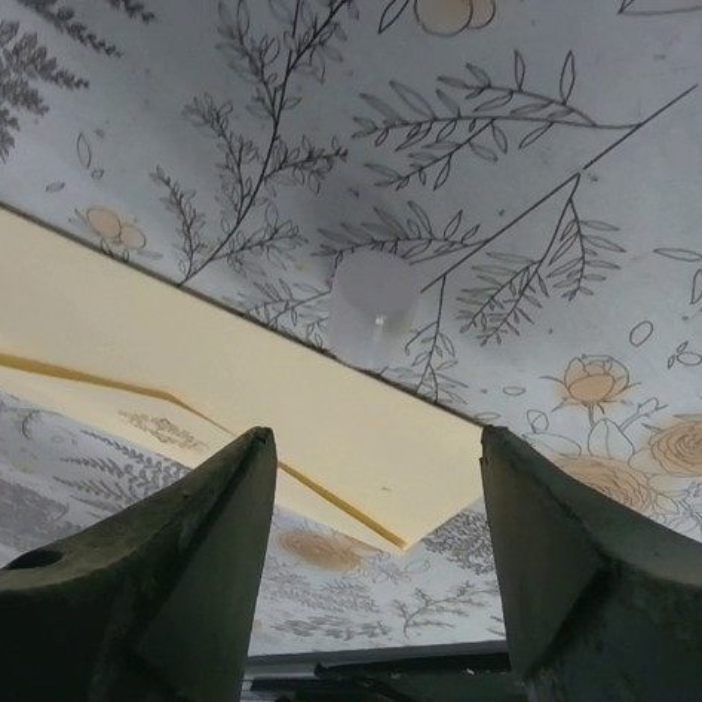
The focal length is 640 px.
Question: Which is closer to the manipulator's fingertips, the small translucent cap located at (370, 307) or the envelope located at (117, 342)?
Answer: The small translucent cap

